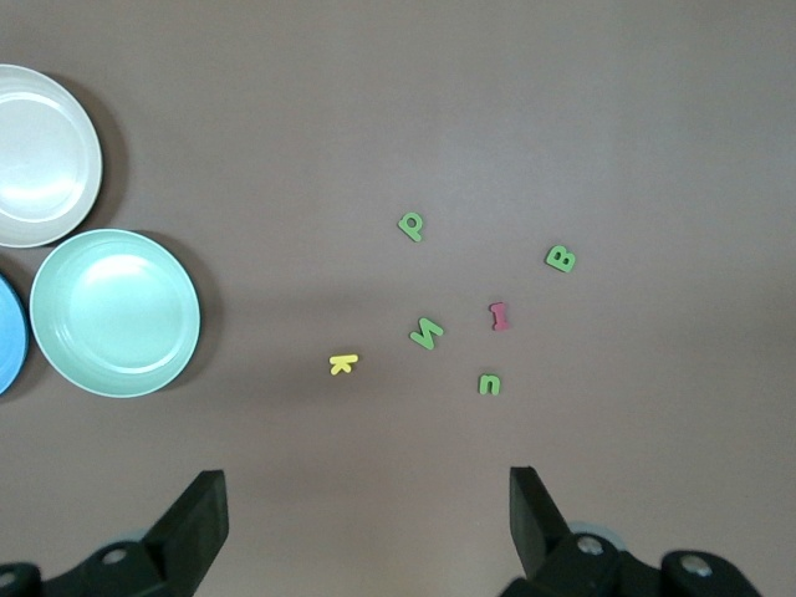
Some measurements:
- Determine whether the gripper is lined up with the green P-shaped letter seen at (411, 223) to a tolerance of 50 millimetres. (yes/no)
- no
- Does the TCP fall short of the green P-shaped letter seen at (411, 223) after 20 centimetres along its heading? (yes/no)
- yes
